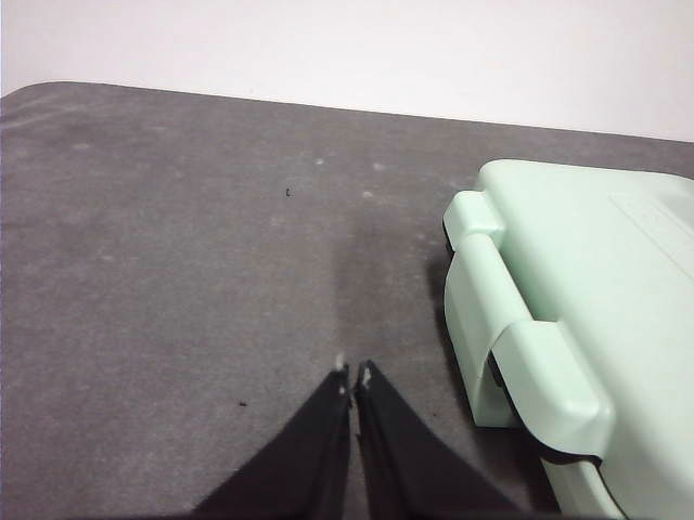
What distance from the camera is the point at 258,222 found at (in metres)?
0.400

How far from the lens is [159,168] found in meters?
0.459

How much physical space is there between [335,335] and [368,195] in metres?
0.198

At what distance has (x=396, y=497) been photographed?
0.073m

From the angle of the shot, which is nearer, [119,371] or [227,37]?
[119,371]

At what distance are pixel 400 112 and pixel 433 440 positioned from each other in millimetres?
649

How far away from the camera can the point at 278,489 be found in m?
0.072

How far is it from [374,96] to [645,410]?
58.0cm

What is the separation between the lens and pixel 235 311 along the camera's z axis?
0.307m

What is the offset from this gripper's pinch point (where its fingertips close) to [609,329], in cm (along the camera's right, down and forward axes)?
(10.0, -0.2, 7.4)

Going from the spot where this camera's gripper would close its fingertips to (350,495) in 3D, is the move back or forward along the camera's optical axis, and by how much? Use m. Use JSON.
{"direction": "forward", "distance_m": 0.093}

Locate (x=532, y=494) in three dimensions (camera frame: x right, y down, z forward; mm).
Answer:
(81, 107, 226)

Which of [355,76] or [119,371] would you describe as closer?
[119,371]

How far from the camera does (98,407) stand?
23.8cm

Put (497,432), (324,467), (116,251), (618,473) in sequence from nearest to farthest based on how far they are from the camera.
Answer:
1. (324,467)
2. (618,473)
3. (497,432)
4. (116,251)

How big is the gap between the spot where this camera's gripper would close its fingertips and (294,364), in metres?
0.159

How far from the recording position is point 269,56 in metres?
0.634

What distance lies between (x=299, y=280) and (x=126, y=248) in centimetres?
12.5

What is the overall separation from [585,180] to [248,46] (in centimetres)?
47.0

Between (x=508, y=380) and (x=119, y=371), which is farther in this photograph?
(x=119, y=371)

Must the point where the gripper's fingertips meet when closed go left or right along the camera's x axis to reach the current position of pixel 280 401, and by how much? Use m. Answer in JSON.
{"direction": "left", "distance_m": 0.039}

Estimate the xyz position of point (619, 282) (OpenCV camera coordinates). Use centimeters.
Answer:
(12.0, 1.0, 22.5)

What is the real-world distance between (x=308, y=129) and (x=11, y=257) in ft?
1.178

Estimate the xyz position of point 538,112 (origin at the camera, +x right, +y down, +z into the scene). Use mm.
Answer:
(258, -209, 696)

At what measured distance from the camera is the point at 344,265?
0.362m

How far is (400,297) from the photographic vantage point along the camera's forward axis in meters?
0.338

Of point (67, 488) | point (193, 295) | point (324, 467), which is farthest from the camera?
point (193, 295)
